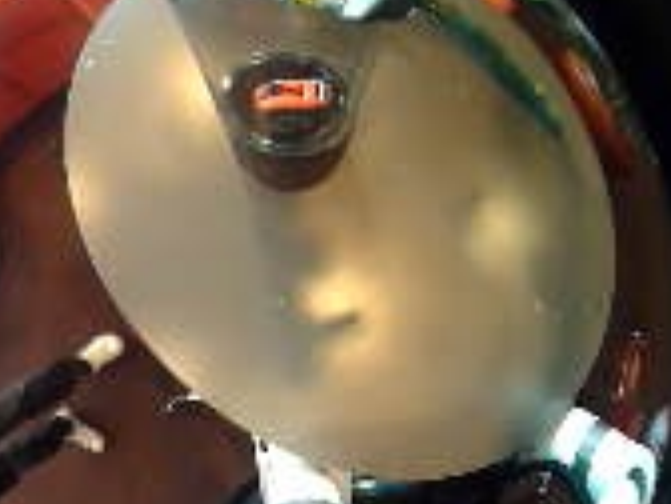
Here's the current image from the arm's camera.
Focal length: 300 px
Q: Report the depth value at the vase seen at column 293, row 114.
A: approx. 19.6cm
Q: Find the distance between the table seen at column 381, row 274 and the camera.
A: approx. 34.6cm
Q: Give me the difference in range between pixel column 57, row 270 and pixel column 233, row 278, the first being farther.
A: approx. 59.8cm
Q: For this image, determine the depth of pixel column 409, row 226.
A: approx. 36.0cm
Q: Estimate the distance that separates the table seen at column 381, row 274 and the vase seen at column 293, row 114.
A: approx. 19.7cm
